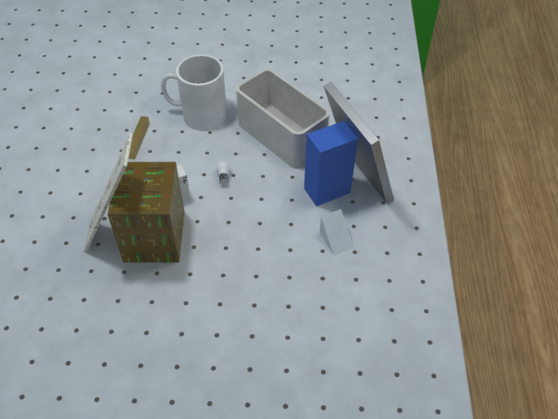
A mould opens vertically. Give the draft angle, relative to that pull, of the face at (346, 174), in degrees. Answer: 0°
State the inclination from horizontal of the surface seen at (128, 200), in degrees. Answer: 0°
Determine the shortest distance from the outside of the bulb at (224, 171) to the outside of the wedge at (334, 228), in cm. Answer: 20.1 centimeters
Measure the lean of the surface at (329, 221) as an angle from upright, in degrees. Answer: 49°
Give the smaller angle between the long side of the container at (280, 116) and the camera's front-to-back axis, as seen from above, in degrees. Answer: 43°
